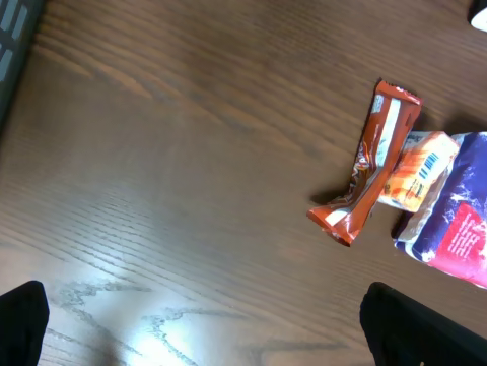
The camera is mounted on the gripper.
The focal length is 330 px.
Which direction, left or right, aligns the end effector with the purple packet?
Right.
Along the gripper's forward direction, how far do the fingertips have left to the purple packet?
Approximately 17.7 cm.
